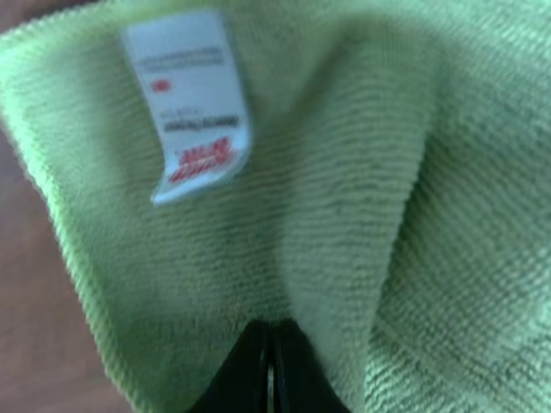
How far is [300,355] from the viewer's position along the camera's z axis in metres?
0.073

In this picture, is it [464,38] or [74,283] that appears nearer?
[464,38]

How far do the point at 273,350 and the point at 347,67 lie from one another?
0.066m

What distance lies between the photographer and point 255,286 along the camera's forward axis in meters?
0.096

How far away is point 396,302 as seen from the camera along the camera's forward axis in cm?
9.2

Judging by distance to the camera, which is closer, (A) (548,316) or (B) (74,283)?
(A) (548,316)

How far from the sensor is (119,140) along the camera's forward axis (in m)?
0.096

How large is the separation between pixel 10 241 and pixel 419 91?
0.117 m

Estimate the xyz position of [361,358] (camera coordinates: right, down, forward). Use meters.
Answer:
(0.021, 0.038, 0.092)

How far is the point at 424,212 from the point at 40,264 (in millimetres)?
105

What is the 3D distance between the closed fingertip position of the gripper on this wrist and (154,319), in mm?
31

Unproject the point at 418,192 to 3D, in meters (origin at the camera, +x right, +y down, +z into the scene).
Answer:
(0.034, -0.003, 0.088)

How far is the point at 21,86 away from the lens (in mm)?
95

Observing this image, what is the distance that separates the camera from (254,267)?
0.312 ft

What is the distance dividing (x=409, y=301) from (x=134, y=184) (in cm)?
7.5

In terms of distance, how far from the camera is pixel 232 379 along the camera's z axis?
2.50 inches

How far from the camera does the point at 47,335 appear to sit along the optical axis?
0.363 ft

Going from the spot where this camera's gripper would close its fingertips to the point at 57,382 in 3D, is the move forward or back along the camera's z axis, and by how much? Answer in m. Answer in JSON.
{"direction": "forward", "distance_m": 0.019}

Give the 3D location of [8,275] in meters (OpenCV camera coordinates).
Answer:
(-0.079, 0.021, 0.109)

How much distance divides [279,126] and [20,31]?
0.068 m

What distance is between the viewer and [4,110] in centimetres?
9.6

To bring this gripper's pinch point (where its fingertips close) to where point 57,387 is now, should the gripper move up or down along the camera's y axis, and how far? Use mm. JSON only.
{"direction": "down", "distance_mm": 23}

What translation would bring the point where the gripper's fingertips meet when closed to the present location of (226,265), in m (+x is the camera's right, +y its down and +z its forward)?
(-0.010, -0.019, 0.000)

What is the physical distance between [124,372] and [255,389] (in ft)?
0.183
